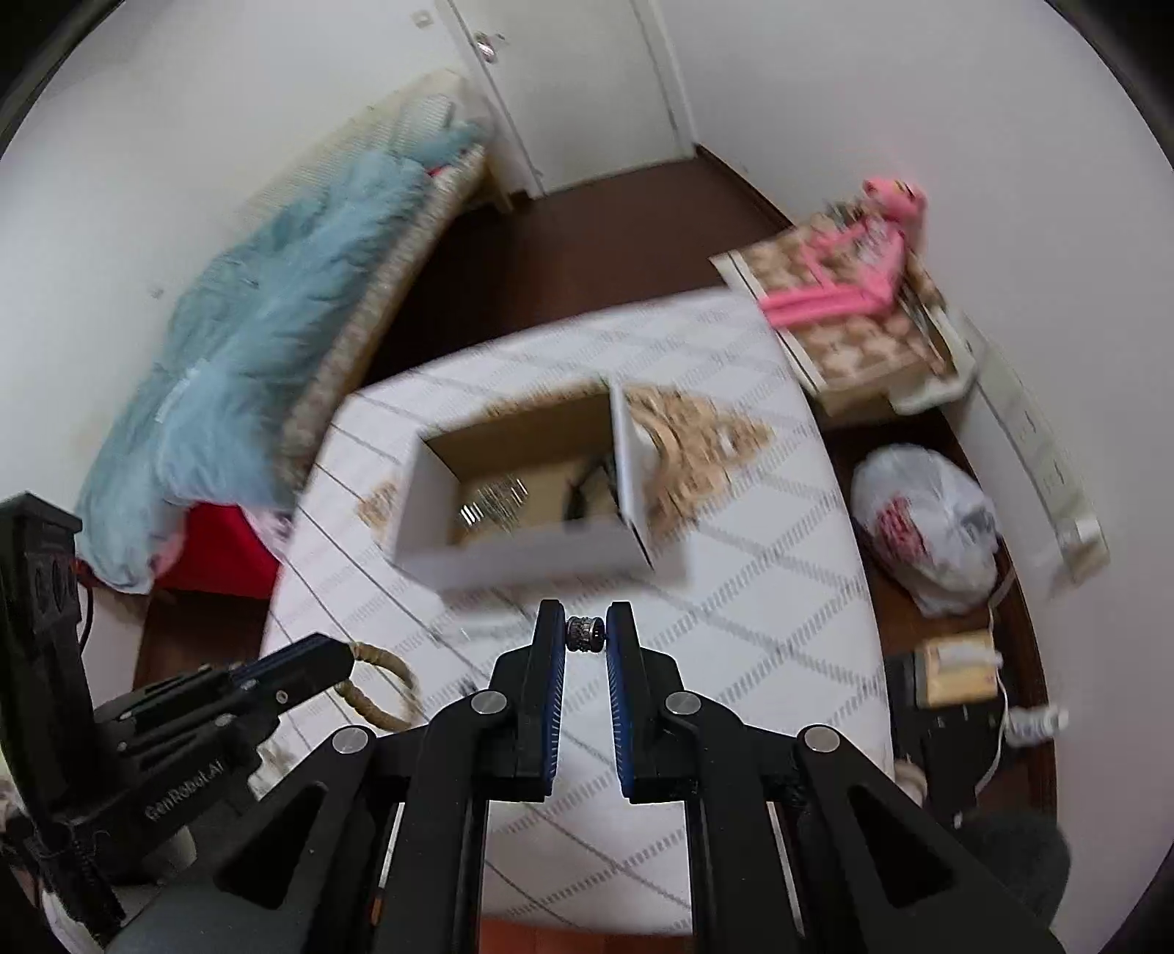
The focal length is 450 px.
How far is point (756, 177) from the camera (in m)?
1.26
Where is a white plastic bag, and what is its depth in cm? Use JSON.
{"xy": [927, 518], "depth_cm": 49.1}
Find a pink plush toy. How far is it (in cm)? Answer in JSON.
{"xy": [866, 253], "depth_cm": 60.3}
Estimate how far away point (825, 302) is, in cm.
68.6
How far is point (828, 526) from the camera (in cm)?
28.7
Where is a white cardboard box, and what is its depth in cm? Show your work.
Position in the image: (593, 422)
Edge pixels: (501, 415), (521, 582)
Size in the image = sqrt((521 - 501)^2 + (582 - 415)^2) = 168 px
Physical size ≈ 13.4 cm
Depth = focal length * physical size / size in the image = 450 * 13.4 / 168 = 35.9 cm
